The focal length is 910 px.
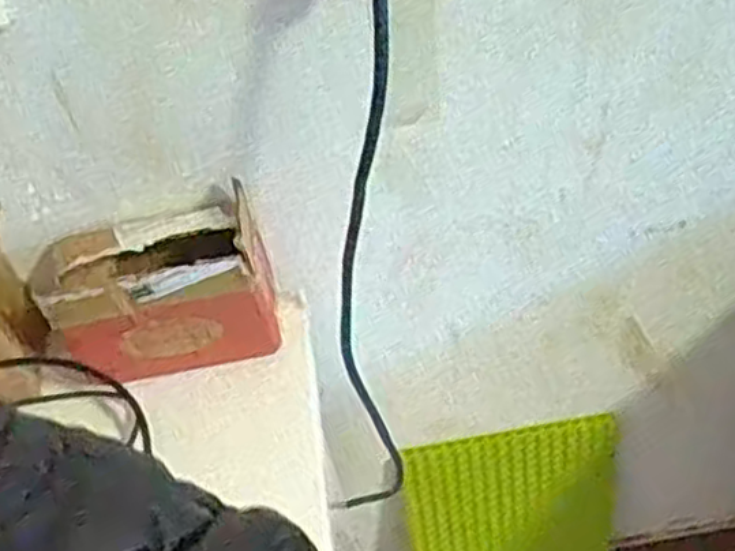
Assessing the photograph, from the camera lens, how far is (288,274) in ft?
2.225

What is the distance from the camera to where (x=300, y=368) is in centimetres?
66.3

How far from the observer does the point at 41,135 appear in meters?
0.585

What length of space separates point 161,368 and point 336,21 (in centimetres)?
26.8

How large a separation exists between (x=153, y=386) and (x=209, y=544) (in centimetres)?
41.6

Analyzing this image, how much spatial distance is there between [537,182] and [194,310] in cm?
26.7

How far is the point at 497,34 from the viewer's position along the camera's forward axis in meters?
0.566

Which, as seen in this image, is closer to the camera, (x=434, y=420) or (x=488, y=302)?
(x=488, y=302)

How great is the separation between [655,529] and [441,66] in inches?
31.08

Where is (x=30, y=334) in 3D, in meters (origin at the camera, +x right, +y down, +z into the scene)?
(-0.238, 0.042, 0.658)

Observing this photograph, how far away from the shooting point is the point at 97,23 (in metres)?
0.534

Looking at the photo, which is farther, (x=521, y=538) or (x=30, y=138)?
(x=521, y=538)

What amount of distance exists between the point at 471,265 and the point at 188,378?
255mm

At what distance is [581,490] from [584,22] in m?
0.543

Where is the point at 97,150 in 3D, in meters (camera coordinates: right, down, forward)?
(-0.173, -0.080, 0.593)

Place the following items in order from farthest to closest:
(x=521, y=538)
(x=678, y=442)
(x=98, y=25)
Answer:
1. (x=678, y=442)
2. (x=521, y=538)
3. (x=98, y=25)

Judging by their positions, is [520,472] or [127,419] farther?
[520,472]

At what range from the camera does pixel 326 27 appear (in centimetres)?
53.9

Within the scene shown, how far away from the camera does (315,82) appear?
1.869 ft

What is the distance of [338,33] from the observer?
1.772 feet

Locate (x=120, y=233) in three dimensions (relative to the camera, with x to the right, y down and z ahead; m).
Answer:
(-0.170, -0.029, 0.636)

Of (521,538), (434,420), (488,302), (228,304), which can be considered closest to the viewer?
(228,304)

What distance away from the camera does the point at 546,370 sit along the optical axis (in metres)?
0.842
